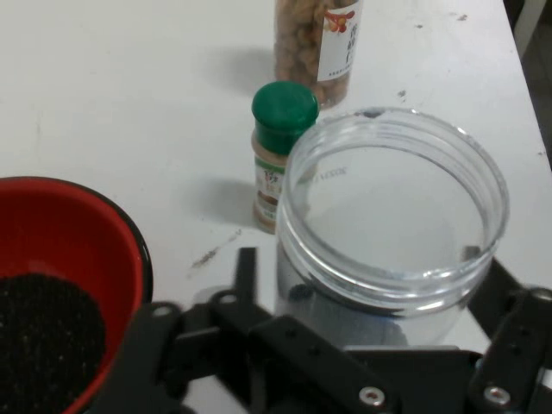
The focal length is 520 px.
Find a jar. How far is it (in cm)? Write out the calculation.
Location: (316, 30)
Edge pixels: (274, 52), (353, 54)
Apparent size = √((353 - 274)² + (54 - 52)²) = 79 px
Actual size ≈ 6.0 cm
Depth = focal length × actual size / apparent size = 520 × 6.0 / 79 = 39.5 cm
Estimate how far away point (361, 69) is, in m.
0.455
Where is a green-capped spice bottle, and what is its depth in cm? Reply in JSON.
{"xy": [285, 107], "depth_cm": 27.4}
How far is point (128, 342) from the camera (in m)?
0.120
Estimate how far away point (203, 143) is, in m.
0.397
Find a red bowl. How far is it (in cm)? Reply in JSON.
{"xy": [64, 232], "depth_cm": 30.4}
